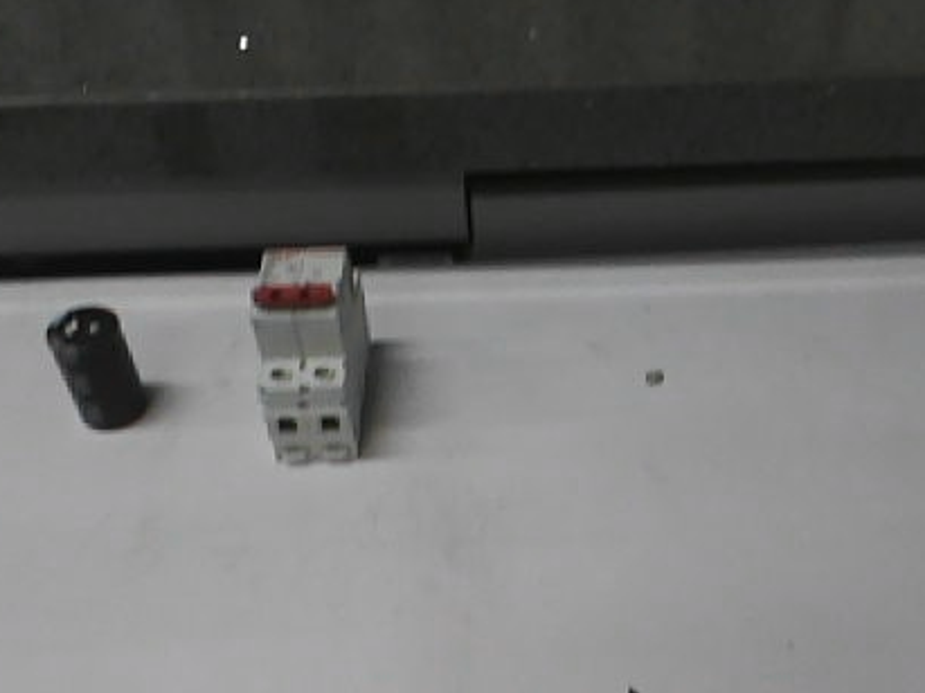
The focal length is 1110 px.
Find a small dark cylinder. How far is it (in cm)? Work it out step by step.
Position in the image: (88, 345)
Endpoints: (74, 311), (124, 427)
Span in the image = √((124 − 74)² + (427 − 311)²) = 126 px
Real span ≈ 5.3 cm
Depth = focal length × real span ÷ span in the image = 1110 × 5.3 ÷ 126 = 46.7 cm
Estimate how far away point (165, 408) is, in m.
0.50
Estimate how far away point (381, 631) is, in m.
0.41
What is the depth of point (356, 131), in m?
0.50
